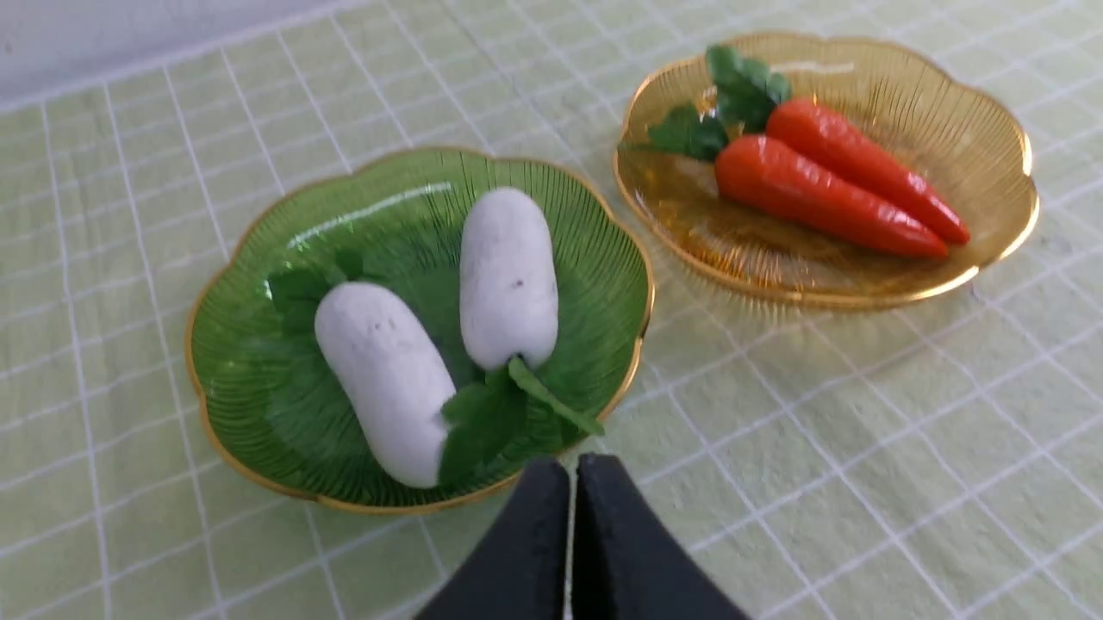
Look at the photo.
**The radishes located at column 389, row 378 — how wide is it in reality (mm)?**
49 mm

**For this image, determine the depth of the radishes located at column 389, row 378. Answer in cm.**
36.8 cm

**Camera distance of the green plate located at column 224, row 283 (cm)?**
43.9 cm

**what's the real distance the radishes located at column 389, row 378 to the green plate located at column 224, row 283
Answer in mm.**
137 mm

